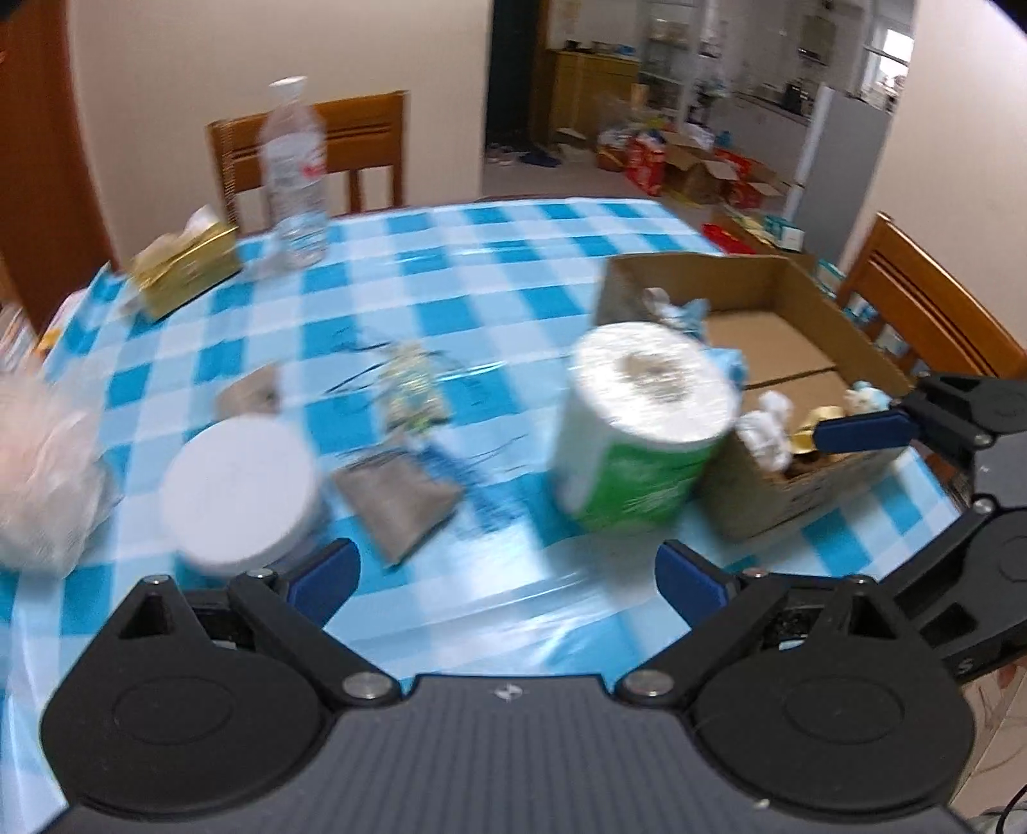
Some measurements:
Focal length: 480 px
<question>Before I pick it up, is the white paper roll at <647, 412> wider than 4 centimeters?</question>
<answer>yep</answer>
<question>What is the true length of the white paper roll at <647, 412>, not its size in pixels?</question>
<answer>12.6 centimeters</answer>
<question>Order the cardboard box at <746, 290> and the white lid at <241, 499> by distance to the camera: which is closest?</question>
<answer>the white lid</answer>
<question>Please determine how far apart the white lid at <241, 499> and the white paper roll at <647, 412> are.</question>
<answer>21.3 centimeters</answer>
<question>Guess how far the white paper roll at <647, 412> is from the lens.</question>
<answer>23.8 centimeters</answer>
